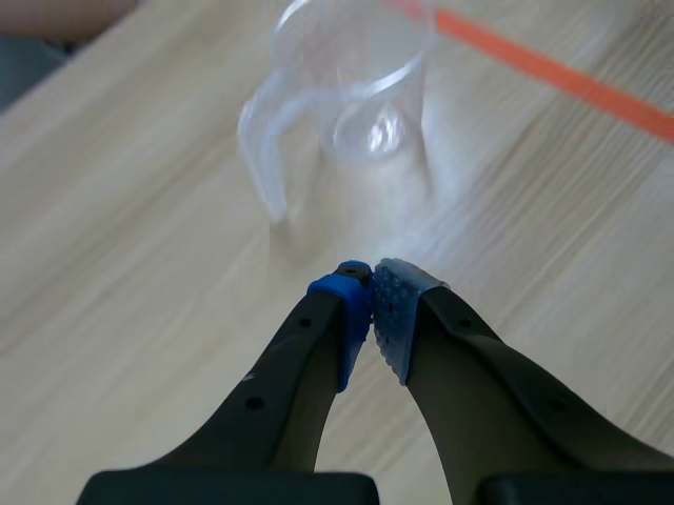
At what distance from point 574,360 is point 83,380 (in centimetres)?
30.4

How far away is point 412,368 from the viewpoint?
109 millimetres

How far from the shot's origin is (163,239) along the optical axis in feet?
1.005

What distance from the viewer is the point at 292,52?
0.358 metres

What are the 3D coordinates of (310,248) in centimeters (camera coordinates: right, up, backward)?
(-2.0, 0.8, -28.1)

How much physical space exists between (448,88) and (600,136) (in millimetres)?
111

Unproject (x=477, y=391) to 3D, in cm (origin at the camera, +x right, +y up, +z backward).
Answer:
(2.6, -2.5, -7.8)

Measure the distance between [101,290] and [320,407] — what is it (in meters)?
0.267

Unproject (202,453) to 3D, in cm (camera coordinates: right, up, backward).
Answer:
(-1.9, -2.6, -5.6)

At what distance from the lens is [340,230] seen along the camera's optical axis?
282mm

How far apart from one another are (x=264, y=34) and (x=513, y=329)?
329 millimetres

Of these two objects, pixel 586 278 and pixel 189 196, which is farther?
pixel 189 196

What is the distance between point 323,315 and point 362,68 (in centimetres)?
29.5

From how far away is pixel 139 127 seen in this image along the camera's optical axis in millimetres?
357

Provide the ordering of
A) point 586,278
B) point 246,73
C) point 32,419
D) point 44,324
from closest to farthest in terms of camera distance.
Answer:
point 586,278, point 32,419, point 44,324, point 246,73

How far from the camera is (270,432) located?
0.198 ft

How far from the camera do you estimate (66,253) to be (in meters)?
0.317

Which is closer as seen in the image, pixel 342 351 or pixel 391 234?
pixel 342 351

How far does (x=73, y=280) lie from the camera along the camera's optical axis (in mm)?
307

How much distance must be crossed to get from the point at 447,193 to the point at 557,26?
17.1 cm

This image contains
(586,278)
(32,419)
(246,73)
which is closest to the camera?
(586,278)

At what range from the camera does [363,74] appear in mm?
335

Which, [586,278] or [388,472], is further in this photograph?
[586,278]
